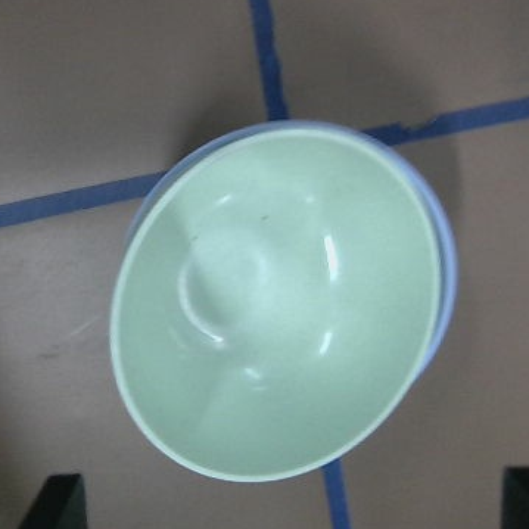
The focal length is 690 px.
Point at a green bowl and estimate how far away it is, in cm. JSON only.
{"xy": [280, 311], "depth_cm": 31.9}
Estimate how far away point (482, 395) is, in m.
0.355
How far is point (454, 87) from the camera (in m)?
0.308
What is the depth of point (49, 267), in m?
0.324
